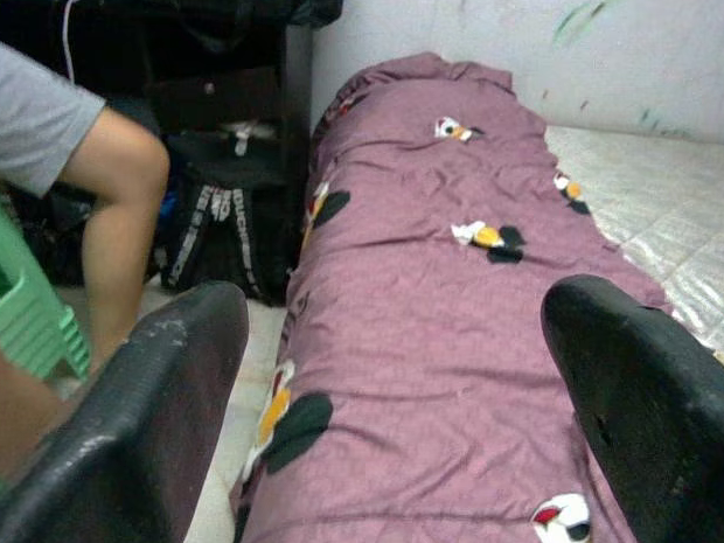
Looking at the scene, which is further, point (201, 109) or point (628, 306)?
point (201, 109)

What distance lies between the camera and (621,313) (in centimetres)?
7.6

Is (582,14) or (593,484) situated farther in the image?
(582,14)

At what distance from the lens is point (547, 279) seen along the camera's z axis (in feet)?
2.269

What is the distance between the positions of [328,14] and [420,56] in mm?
368

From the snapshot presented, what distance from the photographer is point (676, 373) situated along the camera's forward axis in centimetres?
6.1

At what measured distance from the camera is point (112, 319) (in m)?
0.886

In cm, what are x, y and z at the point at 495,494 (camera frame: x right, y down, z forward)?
(11.6, 19.4, 41.0)

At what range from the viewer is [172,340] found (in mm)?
69

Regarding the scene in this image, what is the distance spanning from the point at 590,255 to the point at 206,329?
30.68 inches

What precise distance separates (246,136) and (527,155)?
2.087 ft

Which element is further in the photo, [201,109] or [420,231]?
[201,109]

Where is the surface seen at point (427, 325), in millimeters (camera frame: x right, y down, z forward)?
(81, 67, 590)

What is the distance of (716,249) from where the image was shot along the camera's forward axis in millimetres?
855

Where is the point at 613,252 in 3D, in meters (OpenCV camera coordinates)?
(0.414, -0.031, 0.775)

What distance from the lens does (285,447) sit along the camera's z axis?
1.563 feet

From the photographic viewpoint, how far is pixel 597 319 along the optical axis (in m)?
0.080

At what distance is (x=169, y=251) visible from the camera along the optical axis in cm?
115.4

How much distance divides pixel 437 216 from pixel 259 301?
58.0 centimetres

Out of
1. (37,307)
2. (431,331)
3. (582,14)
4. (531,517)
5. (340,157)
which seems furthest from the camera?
(582,14)

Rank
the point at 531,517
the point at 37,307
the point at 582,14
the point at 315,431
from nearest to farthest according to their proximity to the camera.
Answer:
the point at 531,517 → the point at 315,431 → the point at 37,307 → the point at 582,14

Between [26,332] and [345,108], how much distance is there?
0.855 m

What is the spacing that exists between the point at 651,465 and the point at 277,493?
0.433 m
